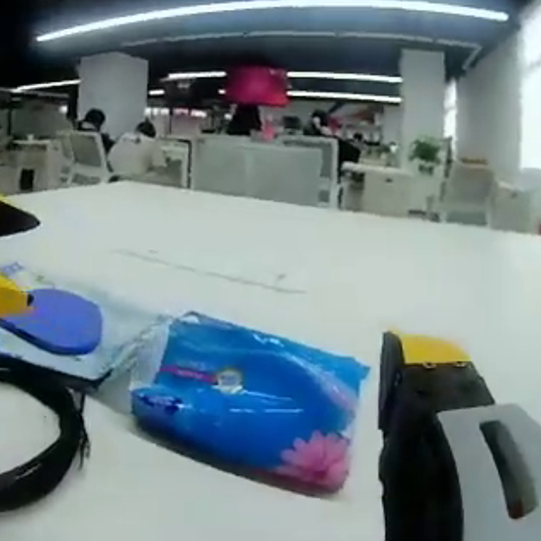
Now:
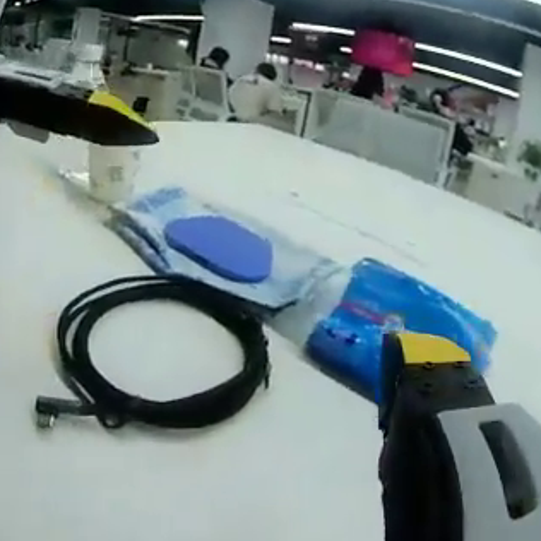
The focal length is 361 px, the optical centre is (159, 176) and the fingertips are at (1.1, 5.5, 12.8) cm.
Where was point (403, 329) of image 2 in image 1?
[239, 385]
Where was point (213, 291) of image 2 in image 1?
[32, 368]
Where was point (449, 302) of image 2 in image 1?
[291, 346]
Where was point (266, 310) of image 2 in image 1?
[87, 383]
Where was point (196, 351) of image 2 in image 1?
[16, 431]
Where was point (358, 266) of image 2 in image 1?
[177, 323]
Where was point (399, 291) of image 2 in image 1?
[226, 345]
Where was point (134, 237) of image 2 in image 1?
out of view
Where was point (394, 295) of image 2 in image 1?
[219, 349]
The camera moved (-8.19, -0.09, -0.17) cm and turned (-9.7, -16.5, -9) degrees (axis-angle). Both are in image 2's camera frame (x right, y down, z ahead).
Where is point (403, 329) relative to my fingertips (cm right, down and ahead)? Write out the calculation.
Same point in image 1: (239, 385)
Lens distortion: too large to triangulate
Estimated depth ≈ 18.5 cm
Right of the camera ≈ 16.3 cm
Down from the camera ≈ 10.3 cm
Offset = (right, down, depth) − fingertips = (16.3, 10.3, 18.5) − (1.1, 5.5, 12.8) = (15.2, 4.8, 5.7) cm
Between the fingers? no
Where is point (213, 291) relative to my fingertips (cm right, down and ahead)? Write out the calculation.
Same point in image 1: (32, 368)
Lens distortion: too large to triangulate
Estimated depth ≈ 26.5 cm
Right of the camera ≈ 4.1 cm
Down from the camera ≈ 8.9 cm
Offset = (right, down, depth) − fingertips = (4.1, 8.9, 26.5) − (1.1, 5.5, 12.8) = (3.0, 3.4, 13.7) cm
Between the fingers? no
